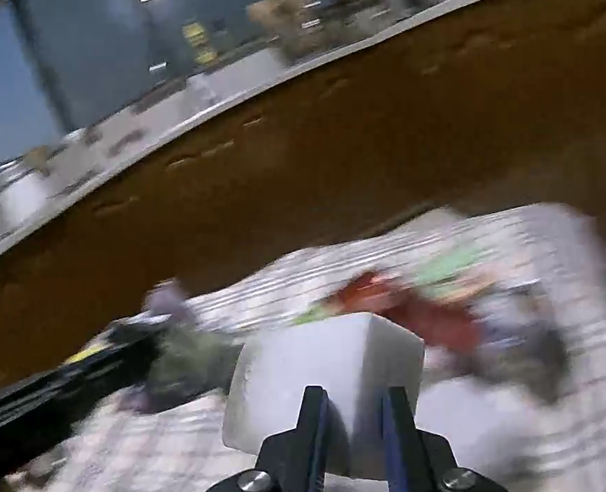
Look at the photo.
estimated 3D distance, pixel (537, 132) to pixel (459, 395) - 91 cm
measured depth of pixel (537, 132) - 89 cm
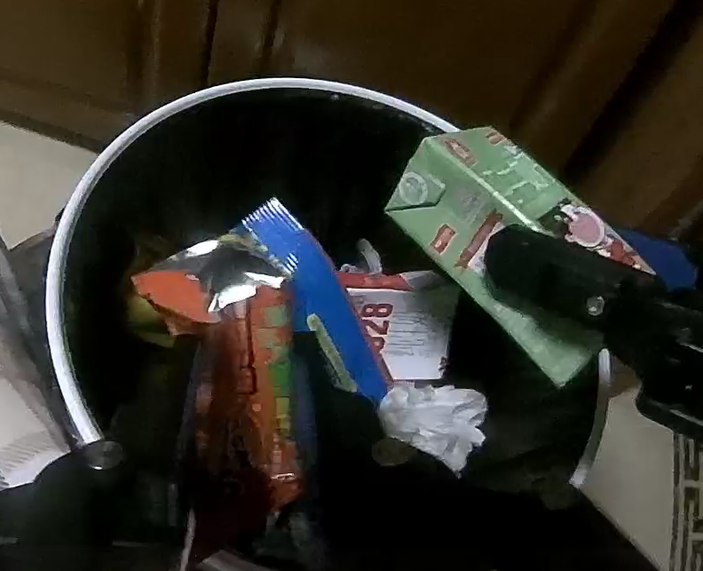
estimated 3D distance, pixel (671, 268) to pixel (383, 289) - 13 cm
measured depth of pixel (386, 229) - 28 cm
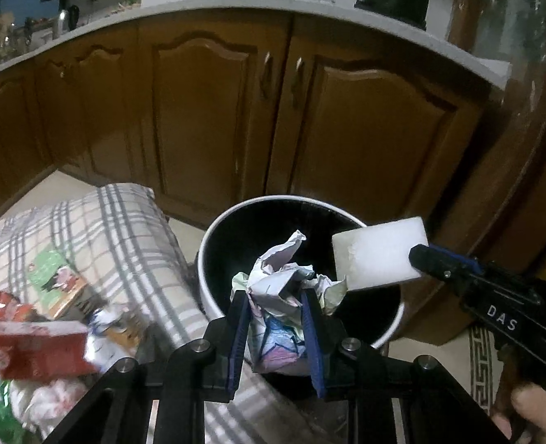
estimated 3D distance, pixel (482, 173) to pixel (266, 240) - 57 cm
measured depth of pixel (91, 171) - 97 cm
